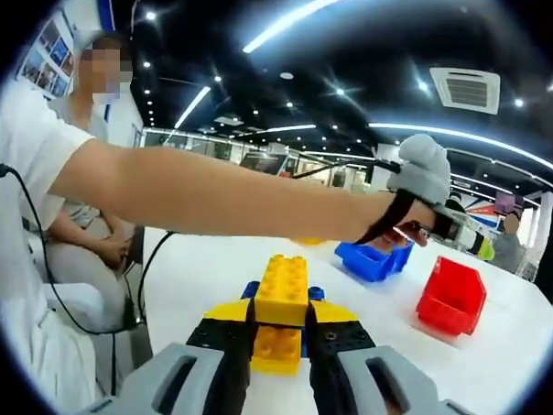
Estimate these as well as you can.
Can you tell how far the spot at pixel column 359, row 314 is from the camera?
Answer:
0.7 feet
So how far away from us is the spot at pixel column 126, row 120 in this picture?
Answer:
11.4 feet
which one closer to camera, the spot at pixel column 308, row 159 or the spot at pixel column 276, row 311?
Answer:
the spot at pixel column 276, row 311
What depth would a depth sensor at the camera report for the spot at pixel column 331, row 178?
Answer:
15.9 feet
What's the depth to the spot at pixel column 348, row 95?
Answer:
9.7 feet
